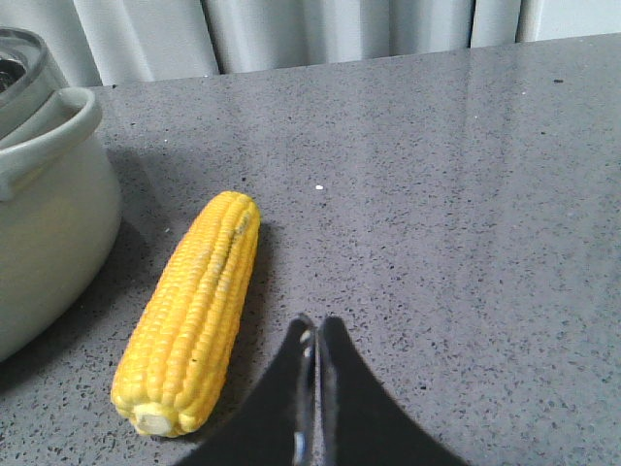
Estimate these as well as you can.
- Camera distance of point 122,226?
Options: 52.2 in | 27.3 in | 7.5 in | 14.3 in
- 14.3 in
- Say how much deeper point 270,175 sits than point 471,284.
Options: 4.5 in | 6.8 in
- 4.5 in
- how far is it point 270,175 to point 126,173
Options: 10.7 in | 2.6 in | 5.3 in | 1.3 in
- 5.3 in
